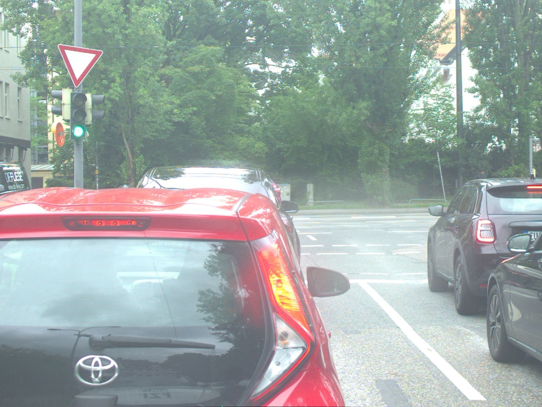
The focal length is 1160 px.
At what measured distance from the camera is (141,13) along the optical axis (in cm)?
5232

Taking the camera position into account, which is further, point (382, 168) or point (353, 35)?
point (382, 168)

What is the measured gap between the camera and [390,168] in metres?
52.9

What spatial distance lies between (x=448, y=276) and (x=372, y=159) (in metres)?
38.1

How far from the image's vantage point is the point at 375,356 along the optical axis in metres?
10.1

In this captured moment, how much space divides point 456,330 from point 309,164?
4778 centimetres

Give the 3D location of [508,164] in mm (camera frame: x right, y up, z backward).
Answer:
(12389, 2022, -60615)

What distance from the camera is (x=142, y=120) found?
53048mm

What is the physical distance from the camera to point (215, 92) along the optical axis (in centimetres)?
5914

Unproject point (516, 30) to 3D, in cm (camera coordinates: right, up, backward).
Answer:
(1264, 884, -5973)

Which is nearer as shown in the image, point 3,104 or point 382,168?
point 382,168

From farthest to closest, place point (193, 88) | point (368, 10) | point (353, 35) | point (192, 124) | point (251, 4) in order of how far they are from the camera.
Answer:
point (251, 4) → point (193, 88) → point (192, 124) → point (368, 10) → point (353, 35)

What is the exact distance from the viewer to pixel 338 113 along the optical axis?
192 feet

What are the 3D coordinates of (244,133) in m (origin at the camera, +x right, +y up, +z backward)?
(-1.43, 3.68, -61.64)

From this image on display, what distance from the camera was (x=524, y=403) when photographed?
8.03 meters

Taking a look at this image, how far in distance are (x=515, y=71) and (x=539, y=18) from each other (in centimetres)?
370

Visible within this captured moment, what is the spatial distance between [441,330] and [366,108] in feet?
131

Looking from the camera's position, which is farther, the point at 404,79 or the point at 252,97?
the point at 252,97

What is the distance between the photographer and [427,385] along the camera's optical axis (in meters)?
8.64

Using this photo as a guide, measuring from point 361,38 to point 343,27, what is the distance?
3.10ft

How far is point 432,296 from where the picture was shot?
15.4 m

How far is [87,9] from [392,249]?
1135 inches

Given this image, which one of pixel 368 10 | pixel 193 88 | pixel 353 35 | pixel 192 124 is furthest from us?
pixel 193 88
